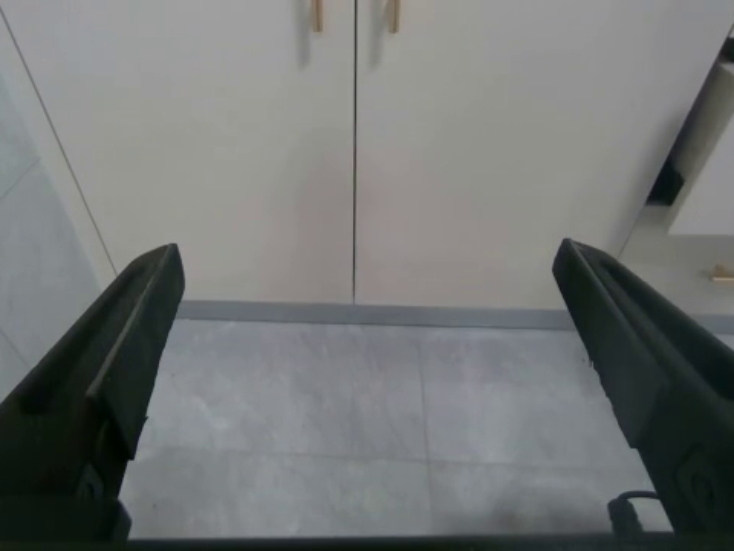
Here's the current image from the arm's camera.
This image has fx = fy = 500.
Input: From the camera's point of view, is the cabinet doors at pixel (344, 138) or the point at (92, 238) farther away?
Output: the point at (92, 238)
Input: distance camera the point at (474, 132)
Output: 26.0 inches
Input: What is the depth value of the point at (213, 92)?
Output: 24.2 inches
